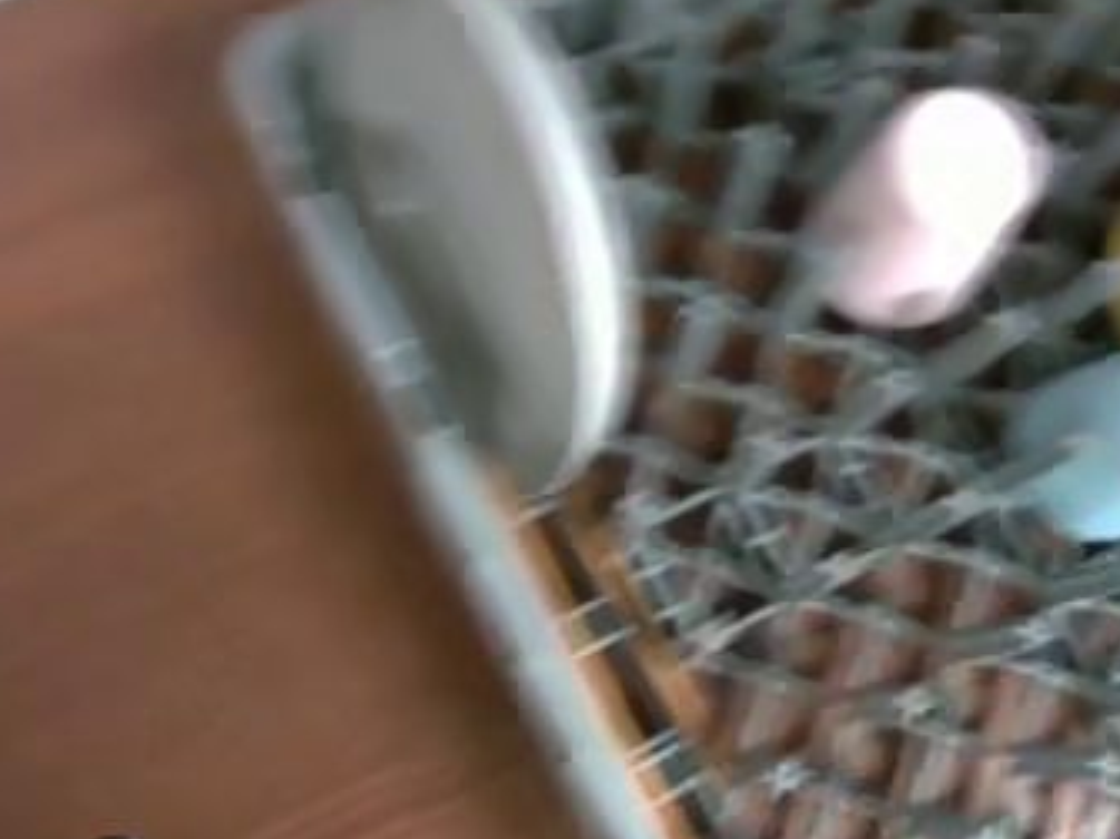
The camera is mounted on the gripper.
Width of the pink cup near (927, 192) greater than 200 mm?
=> No.
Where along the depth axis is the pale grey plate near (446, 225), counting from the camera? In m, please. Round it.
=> That's 0.39 m.
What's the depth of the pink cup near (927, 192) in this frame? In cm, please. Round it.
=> Its depth is about 40 cm.
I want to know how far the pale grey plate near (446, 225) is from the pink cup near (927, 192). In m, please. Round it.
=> 0.18 m
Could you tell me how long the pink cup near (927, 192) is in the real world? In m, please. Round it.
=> I'd say 0.10 m.
